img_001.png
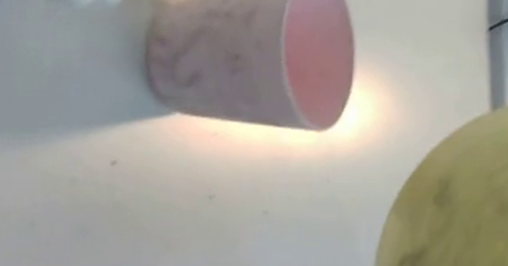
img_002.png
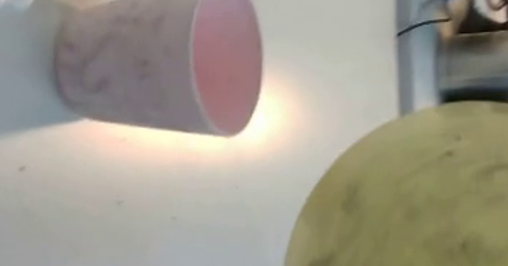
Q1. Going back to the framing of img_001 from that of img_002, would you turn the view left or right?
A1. left

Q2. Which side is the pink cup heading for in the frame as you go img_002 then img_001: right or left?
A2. right

